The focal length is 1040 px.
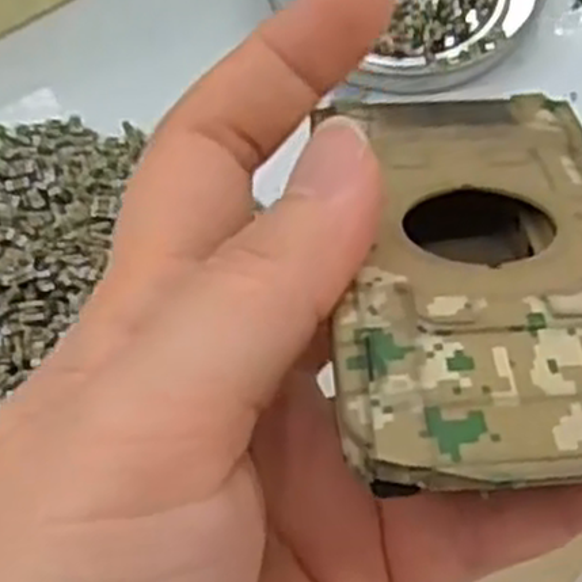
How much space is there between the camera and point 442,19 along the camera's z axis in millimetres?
296

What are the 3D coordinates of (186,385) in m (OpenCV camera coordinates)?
(-0.013, 0.012, 0.133)

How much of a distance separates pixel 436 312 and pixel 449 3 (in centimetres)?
17.8

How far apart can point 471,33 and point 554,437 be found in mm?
191

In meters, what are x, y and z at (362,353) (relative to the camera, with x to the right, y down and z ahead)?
(0.010, 0.008, 0.139)

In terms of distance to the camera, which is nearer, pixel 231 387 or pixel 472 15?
pixel 231 387

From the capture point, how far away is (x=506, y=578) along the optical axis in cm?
22.8

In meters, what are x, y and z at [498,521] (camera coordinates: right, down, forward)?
(0.033, 0.037, 0.160)

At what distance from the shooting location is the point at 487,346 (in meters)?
0.140

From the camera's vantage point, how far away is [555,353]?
0.455ft

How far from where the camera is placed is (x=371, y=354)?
13.9cm

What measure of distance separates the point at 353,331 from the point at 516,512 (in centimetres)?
4.3

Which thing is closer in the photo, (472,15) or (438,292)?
(438,292)

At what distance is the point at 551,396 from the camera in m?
0.133

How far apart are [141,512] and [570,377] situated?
0.190 feet

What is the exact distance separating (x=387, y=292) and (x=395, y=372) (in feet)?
0.054

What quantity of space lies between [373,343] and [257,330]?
16 mm

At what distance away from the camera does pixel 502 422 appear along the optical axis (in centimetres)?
13.0

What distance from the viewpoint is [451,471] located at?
0.410 feet

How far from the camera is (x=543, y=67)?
289 mm
